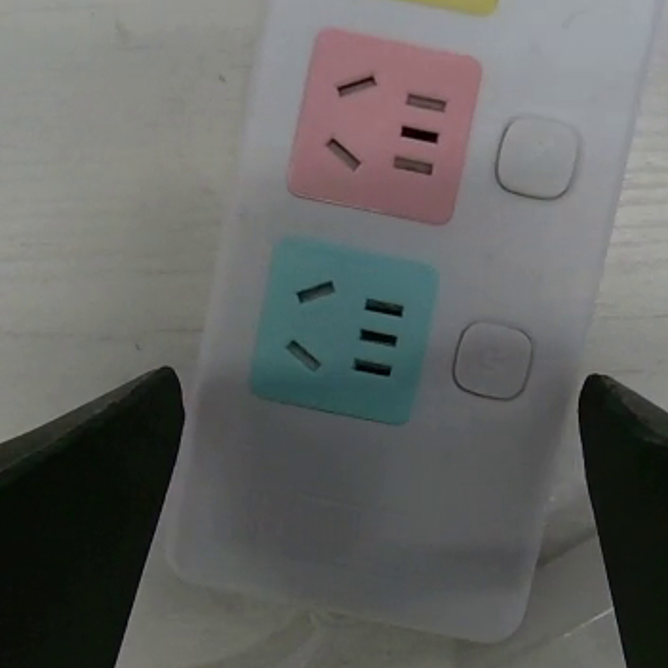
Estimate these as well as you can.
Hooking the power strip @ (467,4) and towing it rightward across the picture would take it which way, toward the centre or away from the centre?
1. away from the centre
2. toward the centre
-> 1
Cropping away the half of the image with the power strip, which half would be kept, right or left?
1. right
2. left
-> 2
